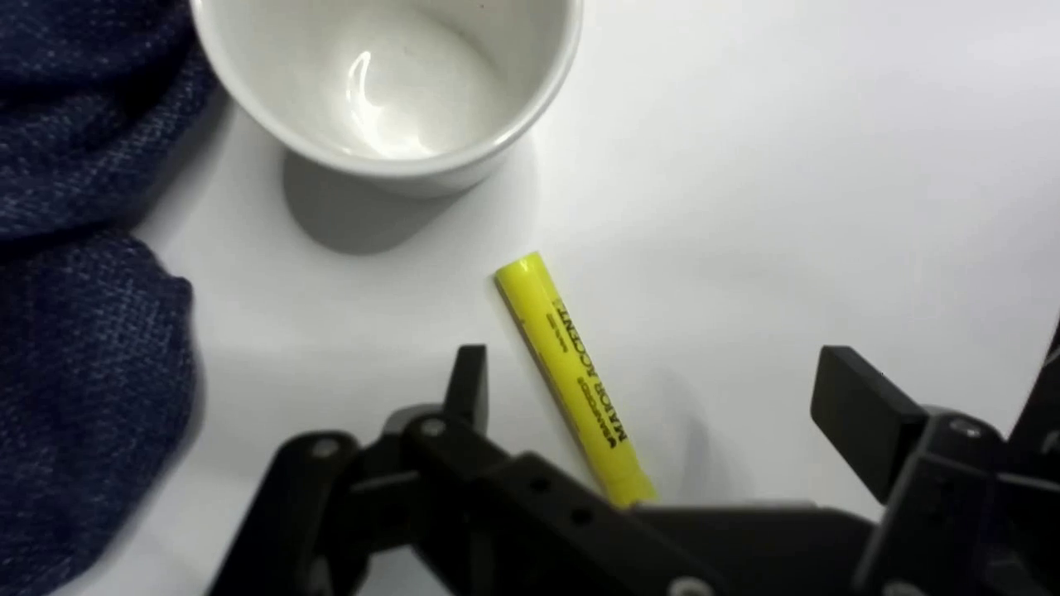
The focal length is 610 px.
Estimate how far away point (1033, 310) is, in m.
0.27
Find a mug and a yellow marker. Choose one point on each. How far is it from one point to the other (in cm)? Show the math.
Mug: at (394, 95), depth ~ 23.1 cm
Yellow marker: at (575, 380), depth ~ 22.6 cm
Offset in the image plane ~ 12.8 cm
Depth offset = 23.1 - 22.6 = 0.5 cm
Total distance = sqrt(offset in the image plane**2 + depth offset**2) = sqrt(12.8**2 + 0.5**2) = 12.8 cm
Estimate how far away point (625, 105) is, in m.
0.24
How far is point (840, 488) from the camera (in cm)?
25.5
